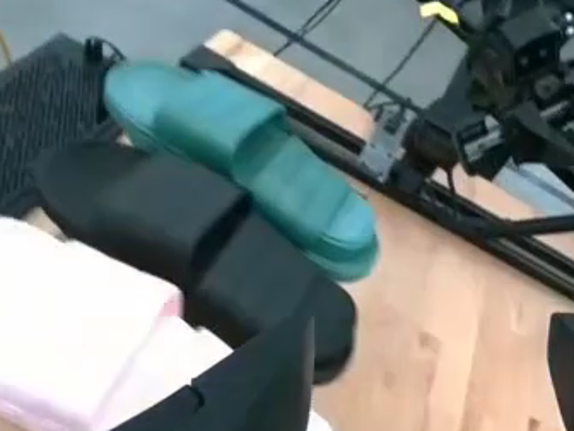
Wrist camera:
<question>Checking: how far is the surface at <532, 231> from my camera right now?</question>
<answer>80.5 centimeters from the camera.</answer>
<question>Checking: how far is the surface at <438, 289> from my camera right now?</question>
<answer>74.5 centimeters from the camera.</answer>
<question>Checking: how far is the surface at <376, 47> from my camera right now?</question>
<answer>286.7 centimeters from the camera.</answer>
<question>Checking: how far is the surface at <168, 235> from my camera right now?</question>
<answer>39.1 centimeters from the camera.</answer>
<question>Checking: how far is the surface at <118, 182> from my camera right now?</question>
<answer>41.4 centimeters from the camera.</answer>
